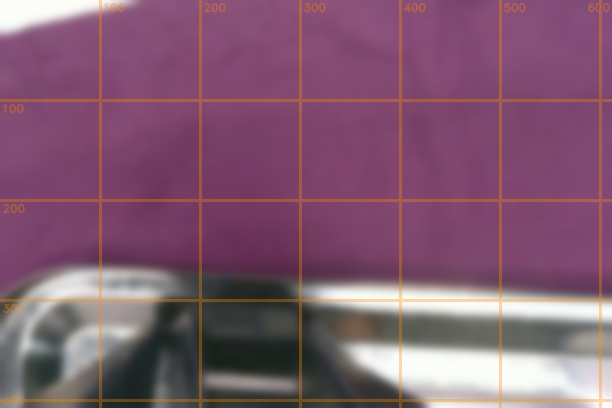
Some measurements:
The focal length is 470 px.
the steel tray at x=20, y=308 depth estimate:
6 inches.
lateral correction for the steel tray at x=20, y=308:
Left.
